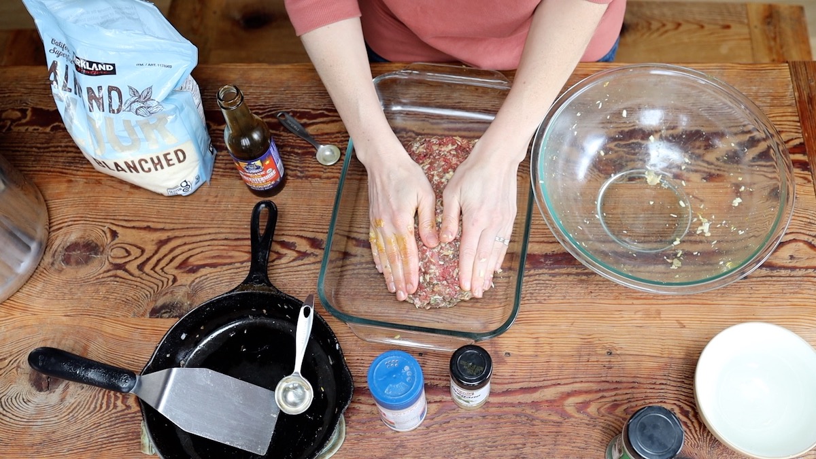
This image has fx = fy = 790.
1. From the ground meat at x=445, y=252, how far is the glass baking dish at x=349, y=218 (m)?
0.136 m
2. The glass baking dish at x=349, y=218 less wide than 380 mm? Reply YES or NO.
YES
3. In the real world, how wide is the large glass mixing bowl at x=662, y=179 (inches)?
10.4 in
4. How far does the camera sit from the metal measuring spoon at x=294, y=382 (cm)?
83.7 cm
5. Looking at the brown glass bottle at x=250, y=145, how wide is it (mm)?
52 mm
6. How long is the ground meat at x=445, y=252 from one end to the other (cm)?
19.3 cm
